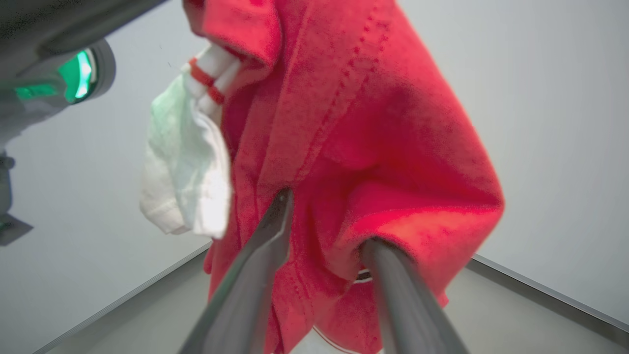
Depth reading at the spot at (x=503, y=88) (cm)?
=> Approx. 43.6 centimetres
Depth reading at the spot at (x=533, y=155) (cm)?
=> Approx. 44.7 centimetres
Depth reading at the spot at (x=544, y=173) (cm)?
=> Approx. 44.6 centimetres
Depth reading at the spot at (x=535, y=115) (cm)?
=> Approx. 42.1 centimetres
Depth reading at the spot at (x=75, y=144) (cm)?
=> Approx. 35.4 centimetres
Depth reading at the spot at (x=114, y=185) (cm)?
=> Approx. 41.6 centimetres
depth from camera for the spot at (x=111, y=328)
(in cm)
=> Approx. 51.2 centimetres
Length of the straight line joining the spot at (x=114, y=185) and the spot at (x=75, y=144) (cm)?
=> Approx. 9.1 centimetres
